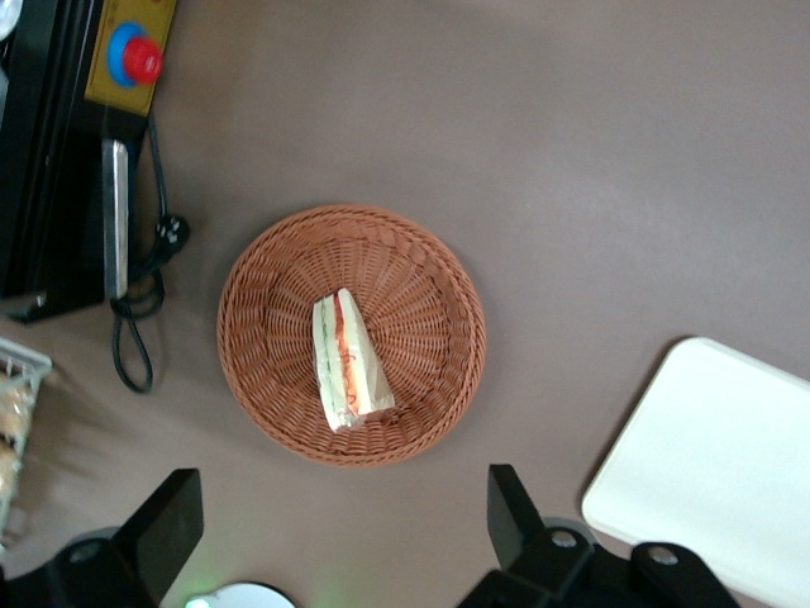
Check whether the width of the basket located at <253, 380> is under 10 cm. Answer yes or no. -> No.
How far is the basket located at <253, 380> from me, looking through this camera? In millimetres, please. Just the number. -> 565
